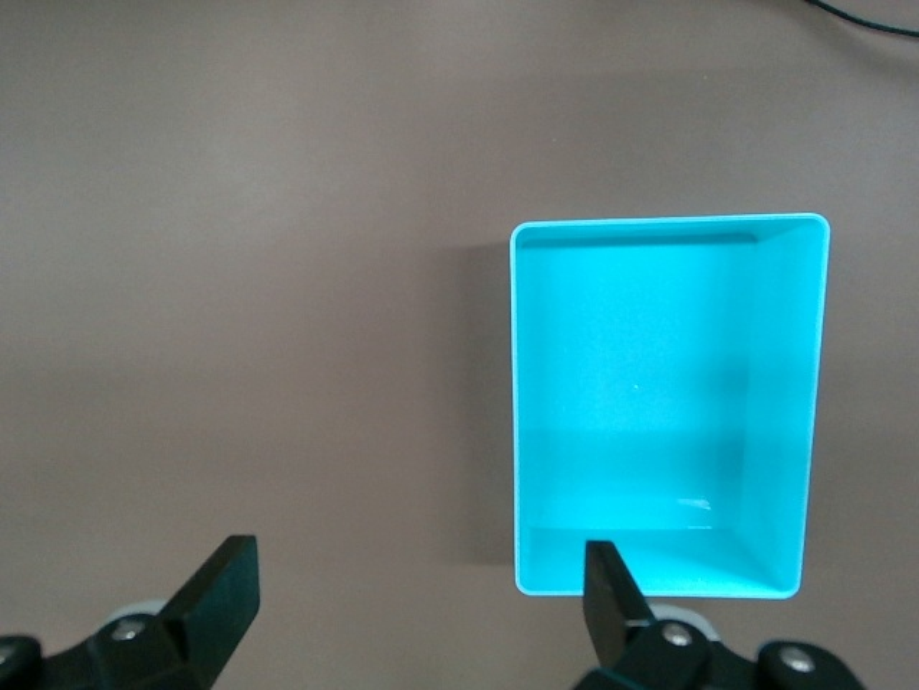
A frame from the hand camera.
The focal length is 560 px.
- the bin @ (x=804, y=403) left or right of hand: Right
